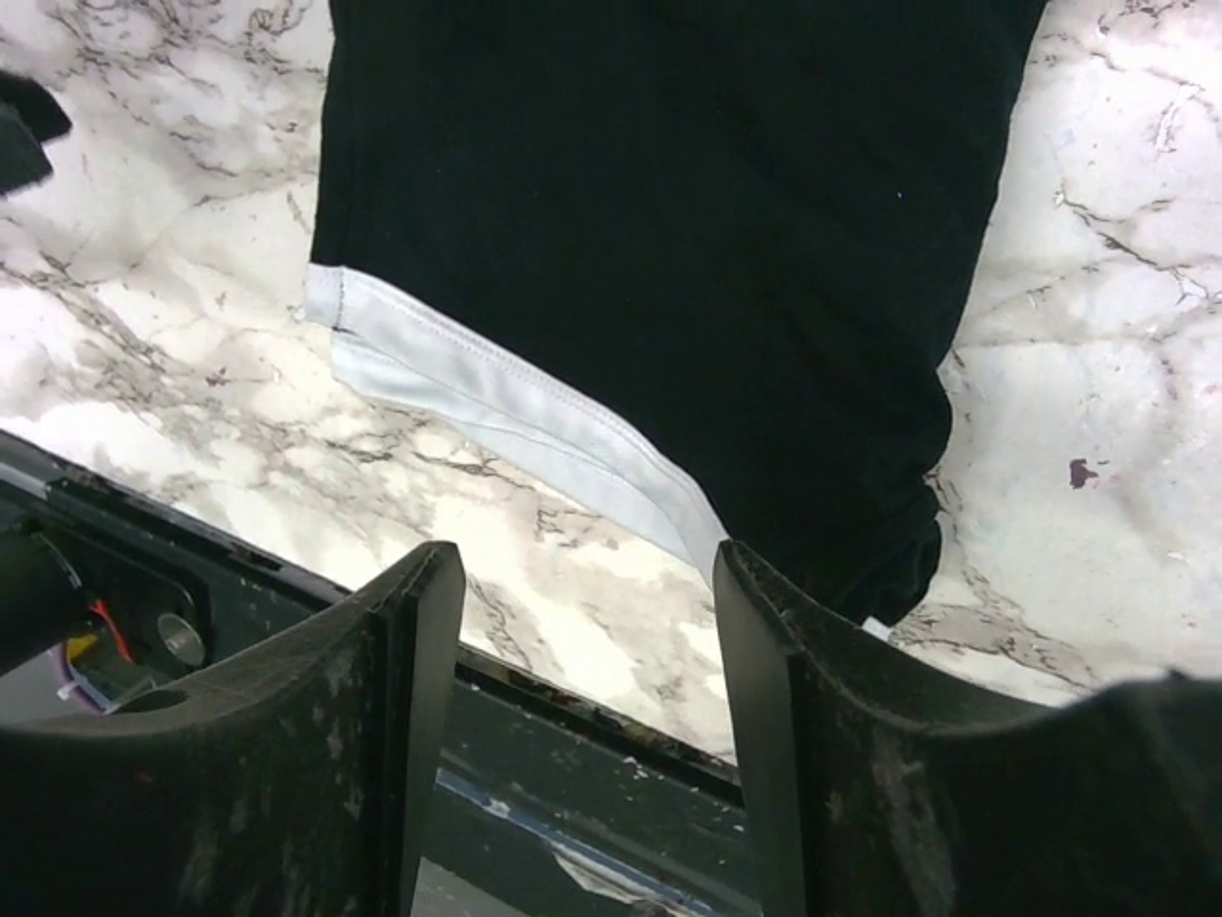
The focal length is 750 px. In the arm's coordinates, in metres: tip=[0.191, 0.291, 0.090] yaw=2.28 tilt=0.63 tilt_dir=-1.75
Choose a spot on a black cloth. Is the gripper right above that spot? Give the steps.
Black cloth: at (711, 211)
Where the gripper would land: (686, 461)
Gap right in the picture ≈ 0.008 m
Gap up in the picture ≈ 0.063 m
Picture right, in the arm's axes = (cos(yaw), sin(yaw)) = (cos(2.28), sin(2.28)) = (-0.651, 0.759)
Picture up, in the arm's axes = (-sin(yaw), cos(yaw)) = (-0.759, -0.651)
Move = gap right × picture right + gap up × picture up = 0.008 × (-0.651, 0.759) + 0.063 × (-0.759, -0.651) = (-0.053, -0.035) m
Target = tip + move = (0.191, 0.291) + (-0.053, -0.035) = (0.138, 0.256) m
Length of the move = √((-0.053)² + (-0.035)²) = 0.064 m
Lined up (within 0.02 m)? 0.064 ≥ 0.02, so no
